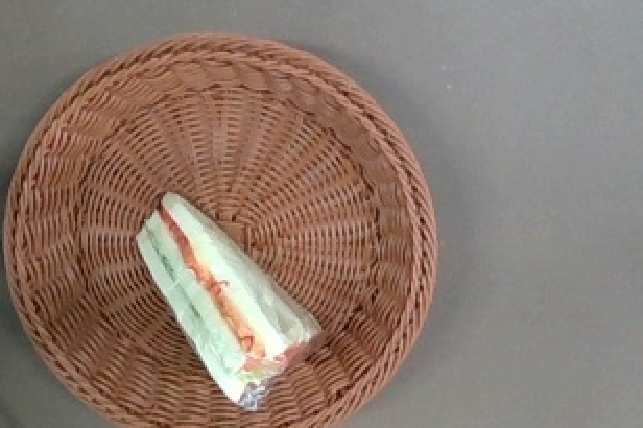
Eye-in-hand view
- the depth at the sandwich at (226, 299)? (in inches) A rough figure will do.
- about 20 in
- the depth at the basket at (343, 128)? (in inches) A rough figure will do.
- about 22 in
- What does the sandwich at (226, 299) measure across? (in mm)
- about 61 mm
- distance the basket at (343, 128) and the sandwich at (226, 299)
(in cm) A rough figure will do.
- about 14 cm
